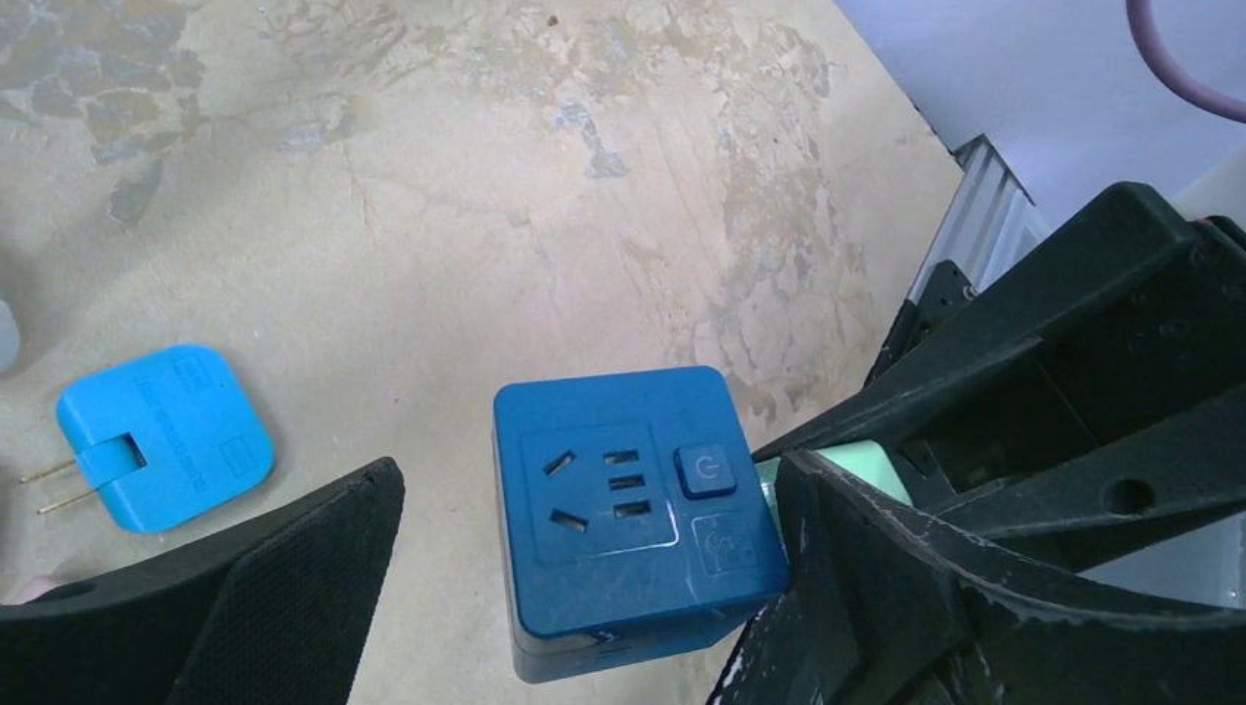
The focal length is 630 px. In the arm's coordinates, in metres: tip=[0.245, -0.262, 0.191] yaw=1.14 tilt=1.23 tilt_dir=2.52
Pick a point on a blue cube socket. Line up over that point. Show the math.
Blue cube socket: pixel (642, 551)
Going straight down, the gripper lands at: (598, 461)
Offset right in the image ~ 0.005 m
Offset up in the image ~ -0.021 m
Image right, in the arm's axes = (cos(yaw), sin(yaw)) = (cos(1.14), sin(1.14)) = (0.418, 0.909)
Image up, in the arm's axes = (-sin(yaw), cos(yaw)) = (-0.909, 0.418)
Move = offset right * image right + offset up * image up = 0.005 * (0.418, 0.909) + (-0.021) * (-0.909, 0.418) = (0.021, -0.004) m
Target = tip + move = (0.245, -0.262) + (0.021, -0.004) = (0.266, -0.266) m
Distance to move = sqrt(0.021**2 + (-0.004)**2) = 0.021 m
Lined up to begin with (within 0.02 m)? 0.021 >= 0.02, so no
